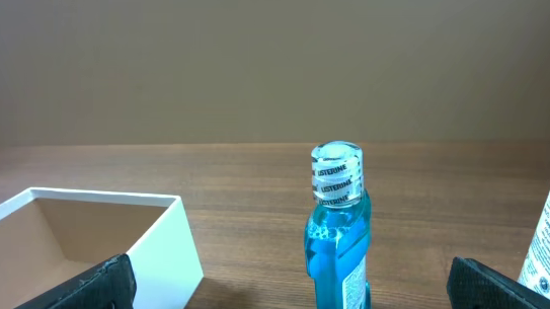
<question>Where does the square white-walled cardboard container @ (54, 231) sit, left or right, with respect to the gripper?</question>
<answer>Left</answer>
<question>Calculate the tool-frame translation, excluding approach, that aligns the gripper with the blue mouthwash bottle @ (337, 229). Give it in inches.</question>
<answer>Right 0.9 in, then down 2.0 in</answer>
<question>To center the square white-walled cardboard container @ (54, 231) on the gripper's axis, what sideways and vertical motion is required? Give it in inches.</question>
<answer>Left 10.8 in, then down 6.3 in</answer>
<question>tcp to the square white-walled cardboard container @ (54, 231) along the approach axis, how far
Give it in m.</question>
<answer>0.219 m</answer>
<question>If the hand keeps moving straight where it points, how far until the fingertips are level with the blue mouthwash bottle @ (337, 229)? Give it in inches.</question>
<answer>3.4 in</answer>
